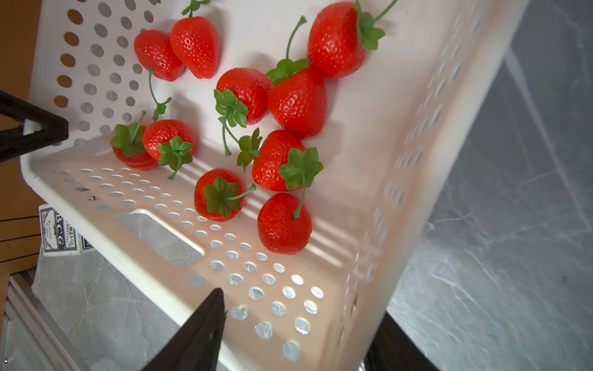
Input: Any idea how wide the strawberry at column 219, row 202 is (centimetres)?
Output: 3.8 cm
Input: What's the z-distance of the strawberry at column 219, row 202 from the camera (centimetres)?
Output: 15.2 cm
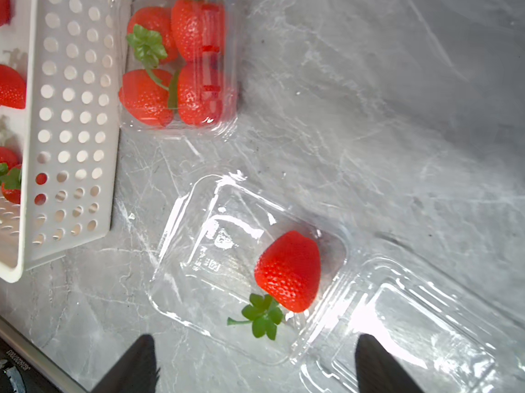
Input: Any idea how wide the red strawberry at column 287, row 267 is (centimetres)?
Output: 3.7 cm
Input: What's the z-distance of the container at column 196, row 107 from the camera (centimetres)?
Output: 19.6 cm
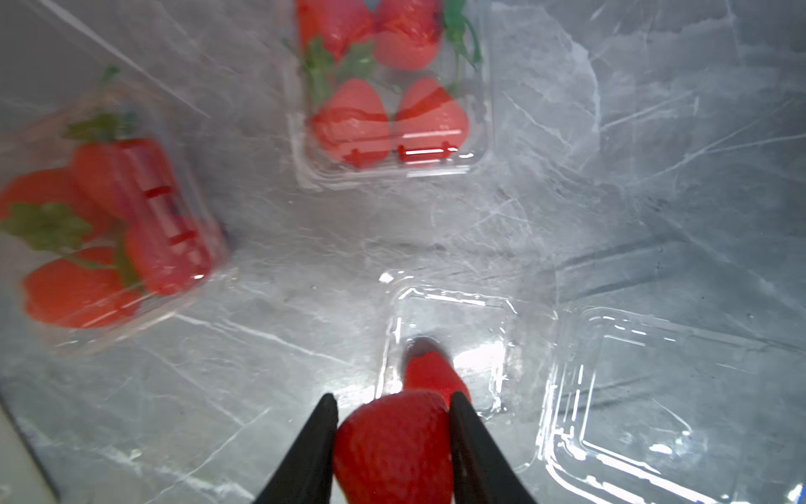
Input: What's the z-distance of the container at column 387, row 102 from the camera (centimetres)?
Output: 14.0 cm
